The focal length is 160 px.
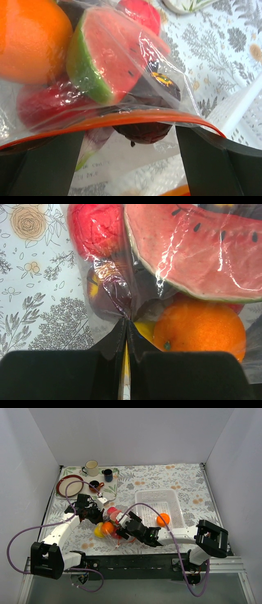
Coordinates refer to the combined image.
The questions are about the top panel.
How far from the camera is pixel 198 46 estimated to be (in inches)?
12.08

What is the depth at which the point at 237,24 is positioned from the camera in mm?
359

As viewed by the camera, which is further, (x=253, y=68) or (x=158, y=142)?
(x=253, y=68)

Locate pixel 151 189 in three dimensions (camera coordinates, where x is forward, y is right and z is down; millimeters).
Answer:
(227, 30, 129)

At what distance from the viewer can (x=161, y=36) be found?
282mm

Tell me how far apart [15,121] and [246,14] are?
50.5 cm

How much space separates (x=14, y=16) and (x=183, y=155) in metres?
0.158

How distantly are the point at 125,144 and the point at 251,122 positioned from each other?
26.6 centimetres

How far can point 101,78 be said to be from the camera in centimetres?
11.8

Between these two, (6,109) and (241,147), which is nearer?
(241,147)

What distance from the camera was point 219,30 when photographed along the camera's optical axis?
0.336 meters

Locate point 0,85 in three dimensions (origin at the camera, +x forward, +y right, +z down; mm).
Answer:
(189, -155, -17)

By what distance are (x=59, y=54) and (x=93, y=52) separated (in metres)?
0.031

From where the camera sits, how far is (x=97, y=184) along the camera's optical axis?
20.5cm

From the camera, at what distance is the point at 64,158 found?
0.104m

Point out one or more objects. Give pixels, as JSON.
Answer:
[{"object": "zip", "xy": [123, 118]}]

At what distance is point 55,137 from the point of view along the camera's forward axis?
0.309 feet

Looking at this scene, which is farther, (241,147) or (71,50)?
(71,50)
